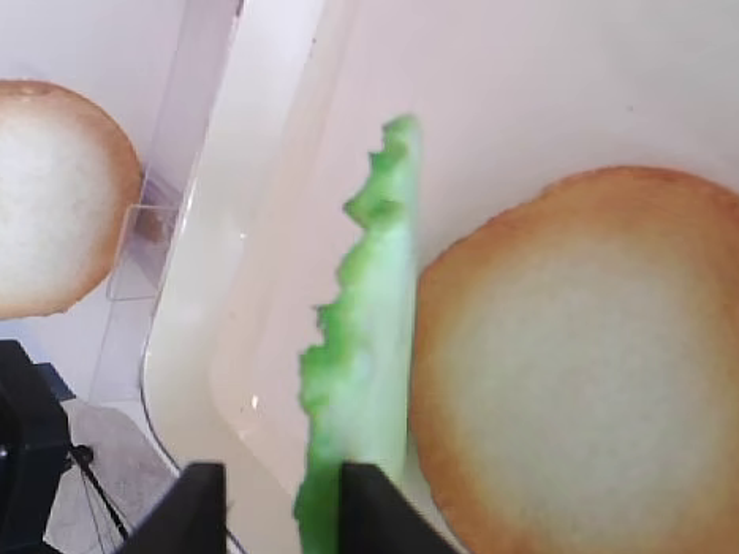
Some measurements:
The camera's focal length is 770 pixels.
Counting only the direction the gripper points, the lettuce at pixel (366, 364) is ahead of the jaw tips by 1 centimetre.
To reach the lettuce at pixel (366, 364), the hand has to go right.
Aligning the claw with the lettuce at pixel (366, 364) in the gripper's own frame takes 0.5 inches to the right and 0.8 inches up.
